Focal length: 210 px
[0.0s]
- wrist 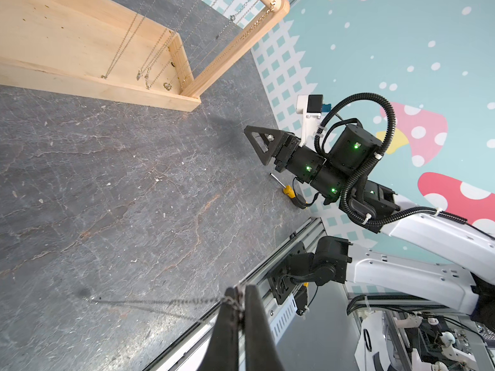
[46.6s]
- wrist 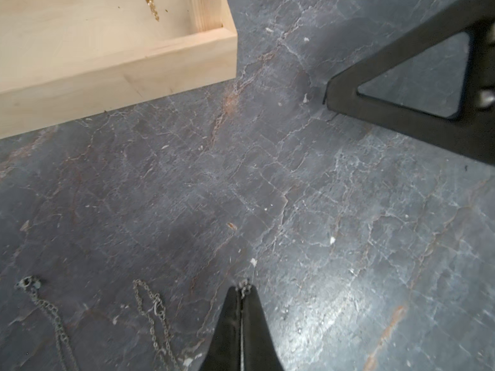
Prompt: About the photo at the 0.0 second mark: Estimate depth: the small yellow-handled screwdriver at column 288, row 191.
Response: 64.9 cm

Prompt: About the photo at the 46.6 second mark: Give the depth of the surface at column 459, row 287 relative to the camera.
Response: 14.4 cm

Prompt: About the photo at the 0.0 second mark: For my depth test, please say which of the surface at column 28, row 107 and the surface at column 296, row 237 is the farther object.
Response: The surface at column 296, row 237

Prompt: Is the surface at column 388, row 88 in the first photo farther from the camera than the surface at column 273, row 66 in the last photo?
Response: Yes

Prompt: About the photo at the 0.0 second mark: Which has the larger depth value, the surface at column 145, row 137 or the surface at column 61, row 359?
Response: The surface at column 145, row 137

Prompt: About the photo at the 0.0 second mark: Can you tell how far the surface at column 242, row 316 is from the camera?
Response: 7.9 cm

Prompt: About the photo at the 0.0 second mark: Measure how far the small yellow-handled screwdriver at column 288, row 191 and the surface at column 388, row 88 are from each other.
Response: 41.2 cm

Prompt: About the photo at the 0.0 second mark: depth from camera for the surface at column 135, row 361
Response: 25.1 cm

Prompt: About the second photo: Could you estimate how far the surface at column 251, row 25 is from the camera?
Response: 16.3 cm

